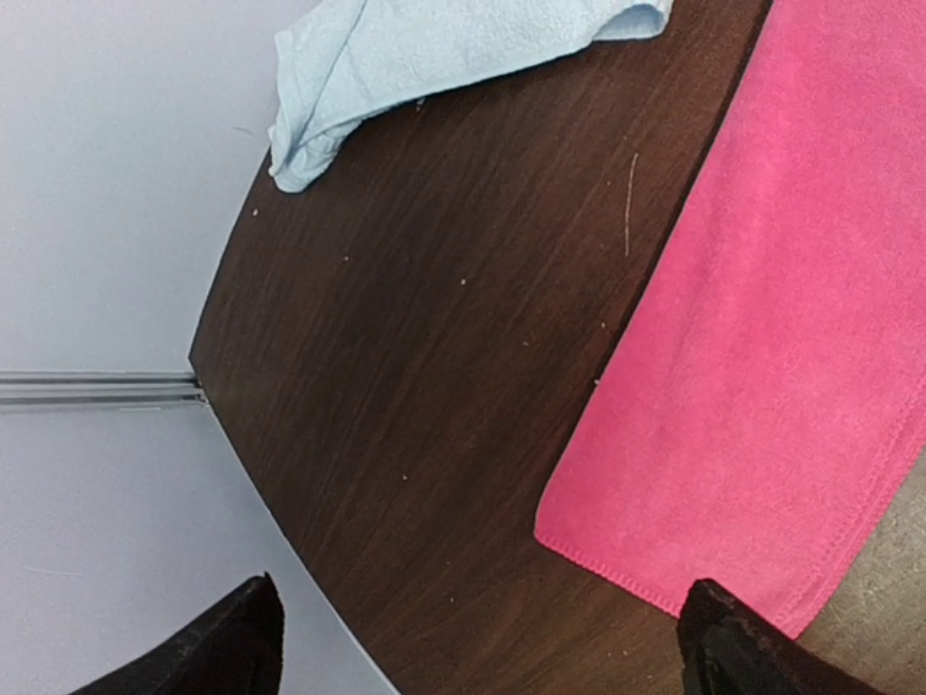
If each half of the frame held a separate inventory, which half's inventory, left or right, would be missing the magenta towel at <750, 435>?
left
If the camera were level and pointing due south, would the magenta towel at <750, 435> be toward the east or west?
west
